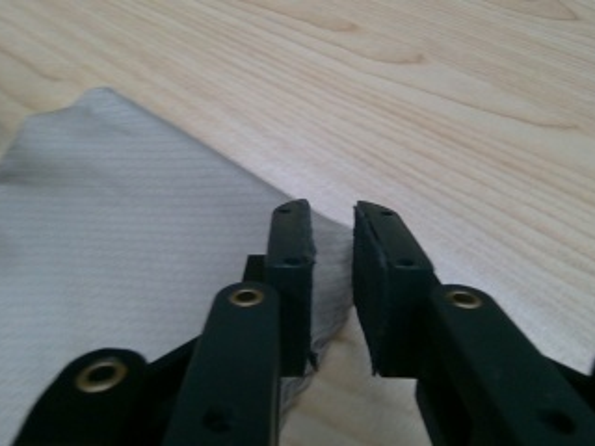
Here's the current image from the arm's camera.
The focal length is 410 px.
### I need the actual distance from pixel [536, 342] to the cloth at [110, 244], not the on-screen one. Give it in m. Reply in plain English.
The distance from pixel [536, 342] to the cloth at [110, 244] is 0.136 metres.

### Estimate depth: the cloth at [110, 244]. Give it in m. Reply in plain English.
The cloth at [110, 244] appears at a camera distance of 0.133 metres.

### am i right that pixel [357, 298] is further from camera than pixel [168, 129]
nope

### how far away is pixel [395, 186] from the camera in this shot
Give it in m. Reply in plain English.
Pixel [395, 186] has a depth from the camera of 0.142 metres.

### What distance is pixel [307, 424] from the camera at, in m? Reply in plain English.
Seen from the camera, pixel [307, 424] lies at a depth of 0.110 metres.

### Find the distance between pixel [302, 114] and the camera. Give it in m. Reply in plain English.
The image puts pixel [302, 114] at a depth of 0.157 metres.

### What's the distance to pixel [536, 342] from the camera position, in m? Reply in plain English.
In camera coordinates, pixel [536, 342] has a depth of 0.118 metres.

